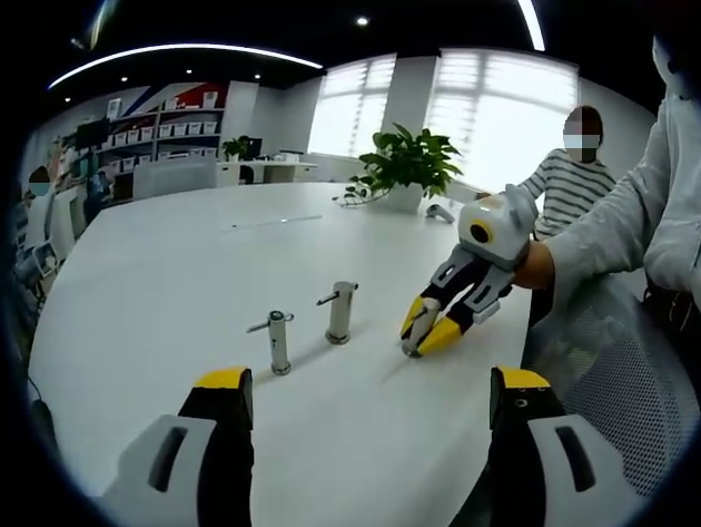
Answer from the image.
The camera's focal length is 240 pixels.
Find the distance between point (x=352, y=106) and the potted plant at (x=406, y=164). I need it in metres. 3.269 meters
Point (x=505, y=389) is it farther from camera than the potted plant at (x=406, y=164)? no
which is nearer, point (x=352, y=106) or point (x=334, y=299) point (x=334, y=299)
Is point (x=369, y=91) or is point (x=465, y=321) the farther one from the camera? point (x=369, y=91)
Who's farther from the camera here, point (x=348, y=154) or point (x=349, y=302)? point (x=348, y=154)
